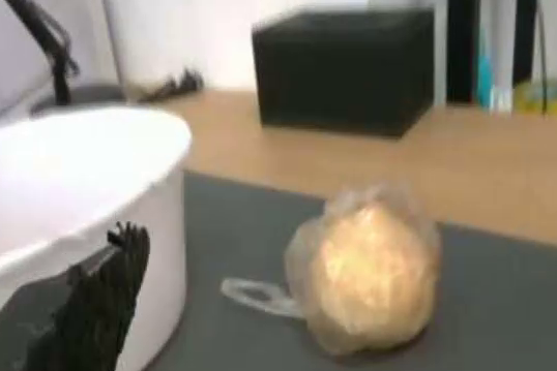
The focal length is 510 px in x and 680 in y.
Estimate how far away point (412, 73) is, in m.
0.586
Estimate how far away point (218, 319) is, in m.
0.357
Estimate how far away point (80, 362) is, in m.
0.094
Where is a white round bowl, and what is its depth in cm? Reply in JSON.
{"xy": [20, 201], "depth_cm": 41.2}
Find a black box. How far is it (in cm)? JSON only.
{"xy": [344, 71], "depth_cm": 58.8}
